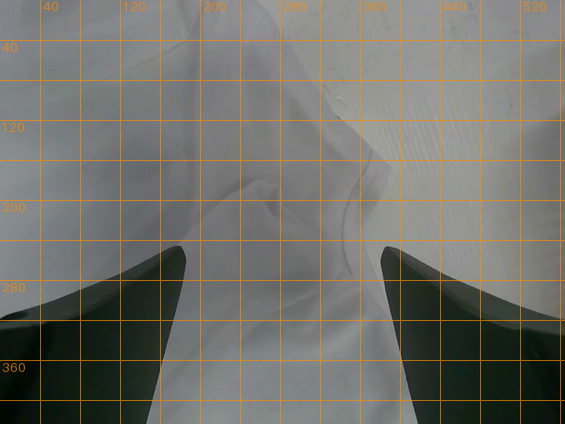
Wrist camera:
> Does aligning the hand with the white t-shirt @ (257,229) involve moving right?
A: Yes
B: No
B
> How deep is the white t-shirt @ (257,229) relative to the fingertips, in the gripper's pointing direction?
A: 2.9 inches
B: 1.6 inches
B
